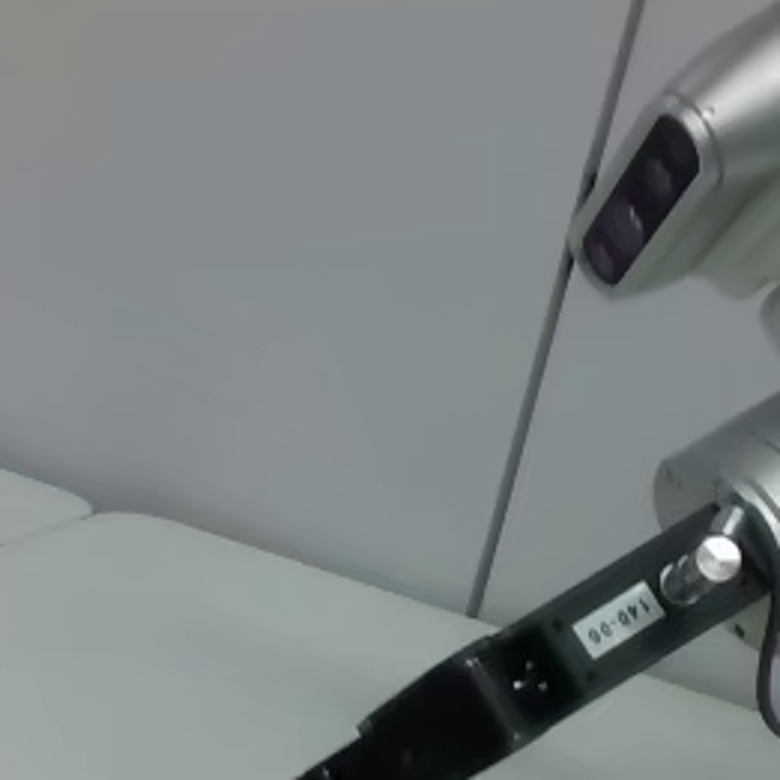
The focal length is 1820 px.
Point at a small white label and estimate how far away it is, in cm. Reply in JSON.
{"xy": [638, 611], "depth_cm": 44.2}
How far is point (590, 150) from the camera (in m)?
0.791
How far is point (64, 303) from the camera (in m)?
0.889
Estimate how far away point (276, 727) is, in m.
0.650
